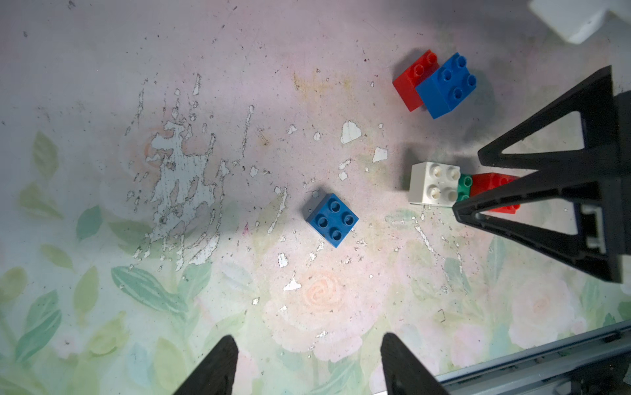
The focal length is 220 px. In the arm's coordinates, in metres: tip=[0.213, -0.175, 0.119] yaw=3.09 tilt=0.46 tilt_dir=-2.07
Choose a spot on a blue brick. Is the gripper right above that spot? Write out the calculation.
Blue brick: at (331, 219)
Going straight down, the gripper lands at: (284, 264)
Error right in the picture ≈ 0.038 m
Error up in the picture ≈ 0.039 m
Picture right, in the arm's axes = (cos(yaw), sin(yaw)) = (cos(3.09), sin(3.09)) = (-0.999, 0.052)
Picture up, in the arm's axes = (-sin(yaw), cos(yaw)) = (-0.052, -0.999)
Move = error right × picture right + error up × picture up = 0.038 × (-0.999, 0.052) + 0.039 × (-0.052, -0.999) = (-0.040, -0.037) m
New position = tip + move = (0.213, -0.175) + (-0.040, -0.037) = (0.173, -0.212) m
Length of the move = √((-0.040)² + (-0.037)²) = 0.054 m
Lined up (within 0.02 m)? 0.054 ≥ 0.02, so no
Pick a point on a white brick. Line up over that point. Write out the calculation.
White brick: at (434, 184)
Going straight down, the gripper lands at: (284, 264)
Error right in the picture ≈ 0.123 m
Error up in the picture ≈ 0.065 m
Picture right, in the arm's axes = (cos(yaw), sin(yaw)) = (cos(3.09), sin(3.09)) = (-0.999, 0.052)
Picture up, in the arm's axes = (-sin(yaw), cos(yaw)) = (-0.052, -0.999)
Move = error right × picture right + error up × picture up = 0.123 × (-0.999, 0.052) + 0.065 × (-0.052, -0.999) = (-0.126, -0.059) m
New position = tip + move = (0.213, -0.175) + (-0.126, -0.059) = (0.087, -0.234) m
Length of the move = √((-0.126)² + (-0.059)²) = 0.139 m
Lined up before the move (within 0.02 m)? 0.139 ≥ 0.02, so no
